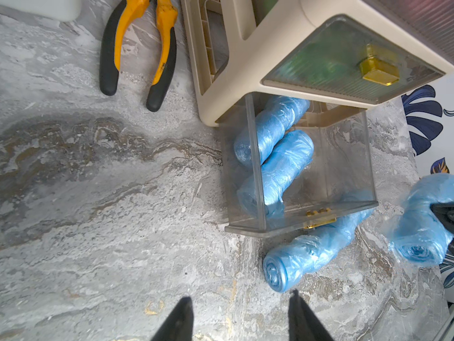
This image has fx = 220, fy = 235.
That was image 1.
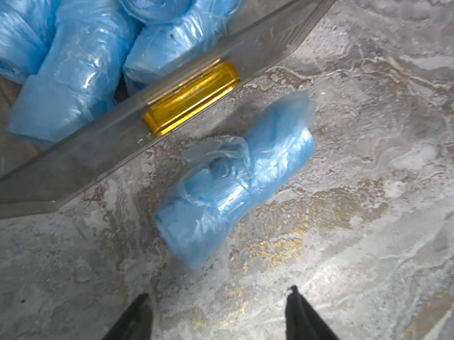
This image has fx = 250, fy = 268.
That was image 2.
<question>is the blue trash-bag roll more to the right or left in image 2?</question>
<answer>left</answer>
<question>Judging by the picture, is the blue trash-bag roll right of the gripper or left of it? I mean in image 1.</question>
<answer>right</answer>
